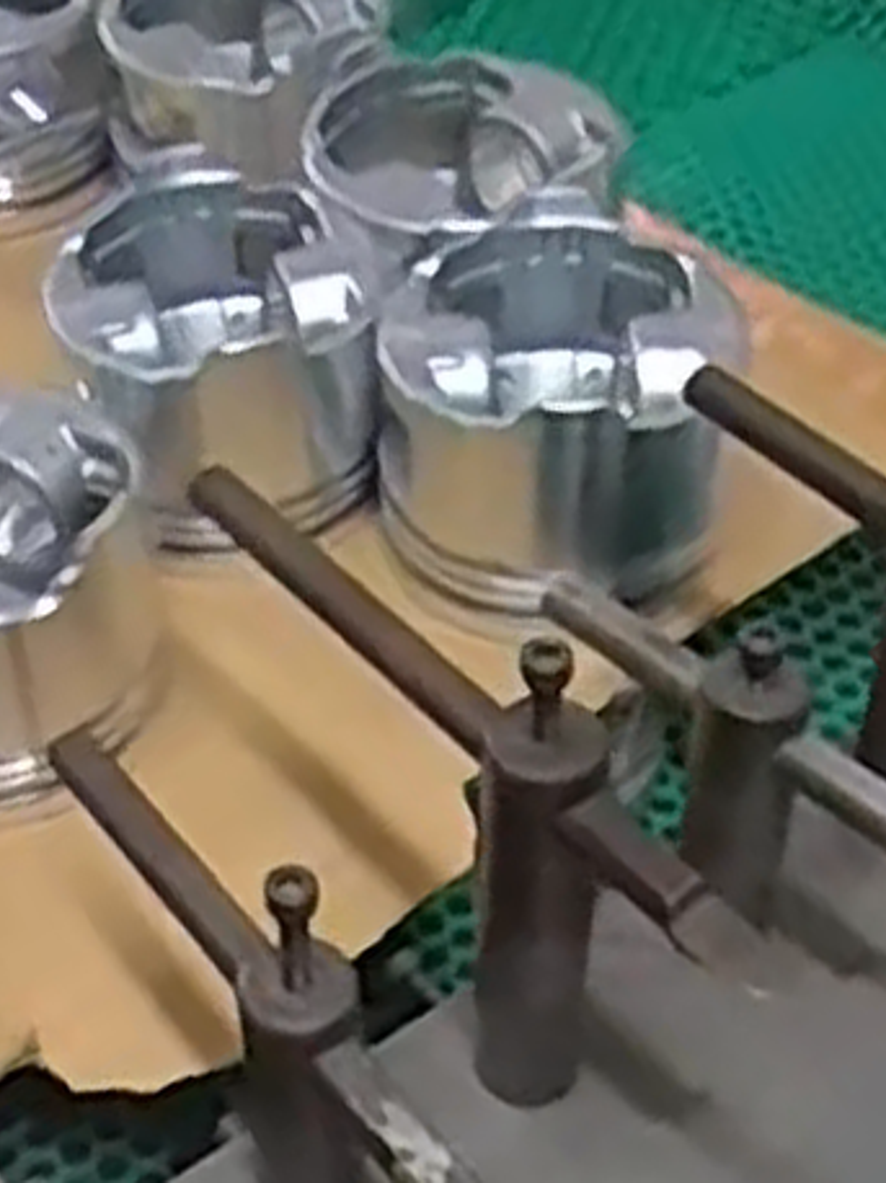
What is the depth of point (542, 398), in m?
0.551
